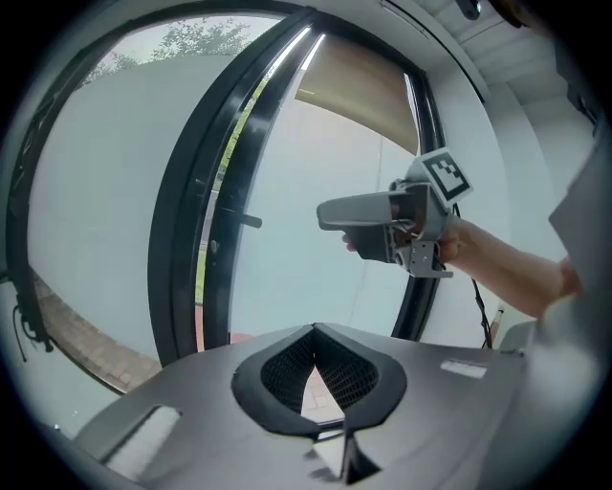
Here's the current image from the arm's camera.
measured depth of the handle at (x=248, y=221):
366 mm
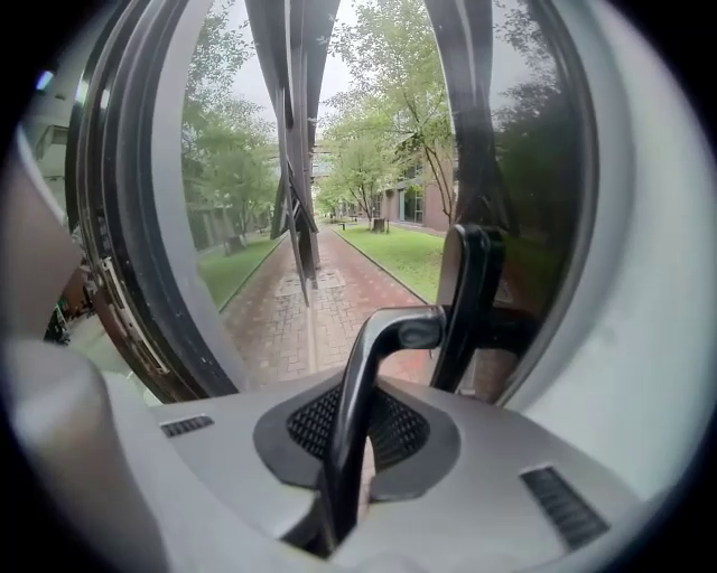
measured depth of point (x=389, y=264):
3590 mm
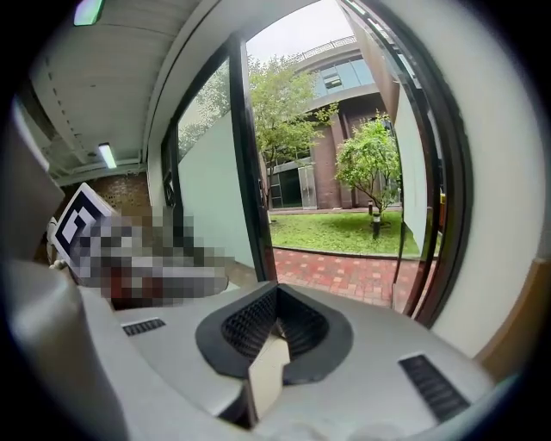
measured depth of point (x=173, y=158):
1473 mm
